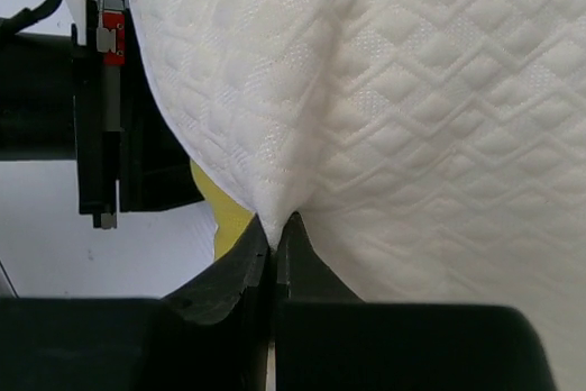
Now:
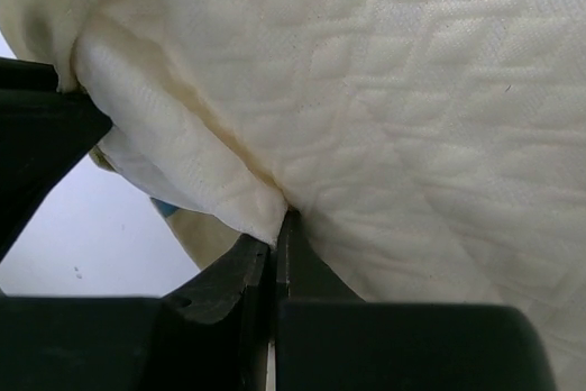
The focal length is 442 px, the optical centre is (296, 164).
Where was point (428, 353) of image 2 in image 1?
on the gripper
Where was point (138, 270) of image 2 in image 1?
[161, 262]
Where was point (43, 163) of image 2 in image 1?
moved
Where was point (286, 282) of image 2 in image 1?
on the gripper
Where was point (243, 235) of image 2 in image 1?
on the gripper
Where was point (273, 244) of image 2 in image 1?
on the gripper
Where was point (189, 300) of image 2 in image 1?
on the gripper
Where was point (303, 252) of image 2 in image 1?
on the gripper
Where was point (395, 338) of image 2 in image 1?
on the gripper
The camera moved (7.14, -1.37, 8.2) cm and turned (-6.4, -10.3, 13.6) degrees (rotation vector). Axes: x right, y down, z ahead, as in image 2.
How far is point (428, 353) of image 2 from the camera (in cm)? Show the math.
Same point in image 1: it moves with the camera, so can't triangulate
Depth by eye ≈ 3.1 cm
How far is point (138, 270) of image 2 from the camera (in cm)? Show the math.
Same point in image 1: (161, 262)
Lens distortion: small
Without the rotation = (161, 262) rotated by (6.4, 10.3, -13.6) degrees = (265, 227)
Parallax in x = 265 - 138 = 127 px
Pixels from centre = 265 - 296 = -31 px
Depth = (focal length · move right - pixels from centre · move ahead) / parallax = (442 · 7.14 - (-31) · 8.2) / 127 = (3155.88 - (-254.2)) / 127 = 3410.08 / 127 = 26.9 cm
